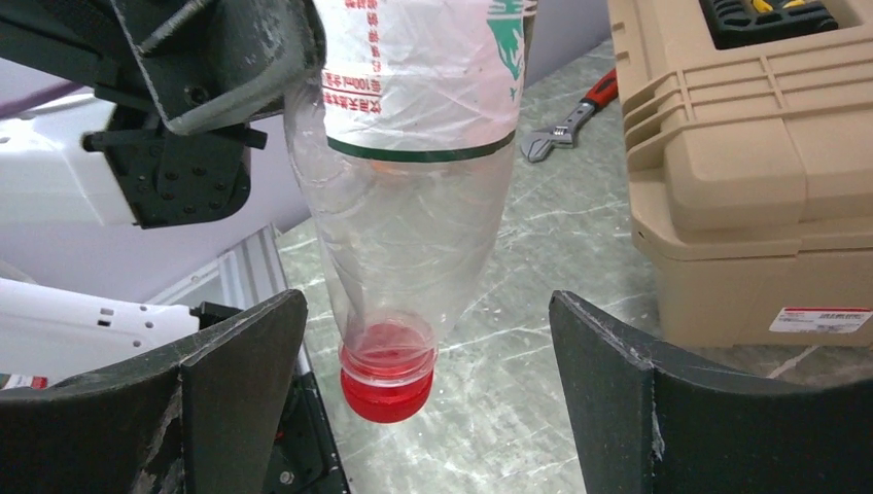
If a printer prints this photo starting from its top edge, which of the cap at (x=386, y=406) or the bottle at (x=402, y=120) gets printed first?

The bottle.

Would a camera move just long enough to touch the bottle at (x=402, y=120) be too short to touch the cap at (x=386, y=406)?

Yes.

